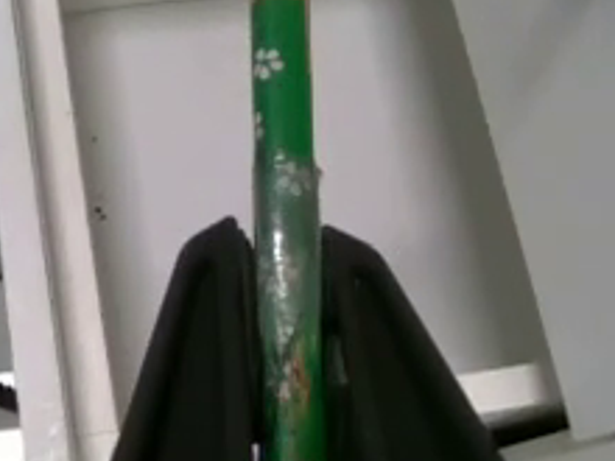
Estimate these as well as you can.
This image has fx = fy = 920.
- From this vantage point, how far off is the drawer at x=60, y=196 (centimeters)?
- 39.6 cm, roughly.
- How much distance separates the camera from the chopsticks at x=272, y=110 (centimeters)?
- The chopsticks at x=272, y=110 sits about 11.6 cm away.
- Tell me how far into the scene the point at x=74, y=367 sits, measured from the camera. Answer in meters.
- 0.371 m from the camera.
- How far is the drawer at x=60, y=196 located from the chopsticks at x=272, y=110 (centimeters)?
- Just about 29.9 cm.
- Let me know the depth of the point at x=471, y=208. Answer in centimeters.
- The camera is 54.4 cm from the point at x=471, y=208.
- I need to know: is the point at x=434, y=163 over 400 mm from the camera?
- yes
